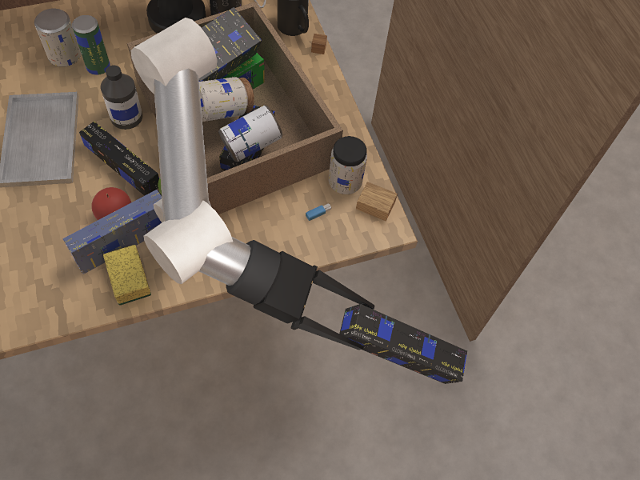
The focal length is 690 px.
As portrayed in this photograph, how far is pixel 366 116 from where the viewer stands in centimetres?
255.2

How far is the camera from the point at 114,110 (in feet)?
4.70

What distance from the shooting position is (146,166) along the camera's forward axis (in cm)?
138.8

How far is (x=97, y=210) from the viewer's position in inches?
51.95

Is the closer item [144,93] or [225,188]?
[225,188]

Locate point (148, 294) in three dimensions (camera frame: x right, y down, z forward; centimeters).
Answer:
(-32.3, 10.3, 129.6)

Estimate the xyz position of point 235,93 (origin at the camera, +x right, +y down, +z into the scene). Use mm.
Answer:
(-171, -297, 1391)

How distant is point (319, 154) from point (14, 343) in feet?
2.22

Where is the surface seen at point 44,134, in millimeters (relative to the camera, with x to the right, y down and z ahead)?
(-587, -224, 1466)

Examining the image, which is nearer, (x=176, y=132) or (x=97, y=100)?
(x=176, y=132)

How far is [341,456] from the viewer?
194.6 centimetres

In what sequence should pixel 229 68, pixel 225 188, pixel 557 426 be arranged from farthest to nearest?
pixel 557 426 > pixel 229 68 > pixel 225 188

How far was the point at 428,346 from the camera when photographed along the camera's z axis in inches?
36.92

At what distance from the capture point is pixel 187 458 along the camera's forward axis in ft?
6.30

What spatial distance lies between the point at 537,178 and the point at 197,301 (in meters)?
0.78

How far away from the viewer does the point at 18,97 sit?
149.6cm

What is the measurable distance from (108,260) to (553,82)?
3.053 ft

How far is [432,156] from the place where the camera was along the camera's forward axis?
205.5 centimetres

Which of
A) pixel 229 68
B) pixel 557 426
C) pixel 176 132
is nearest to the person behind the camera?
pixel 176 132

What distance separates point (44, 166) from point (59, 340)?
385 millimetres

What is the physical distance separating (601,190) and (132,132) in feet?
5.58

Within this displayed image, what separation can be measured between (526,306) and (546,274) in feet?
0.46

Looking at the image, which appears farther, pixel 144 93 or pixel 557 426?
pixel 557 426
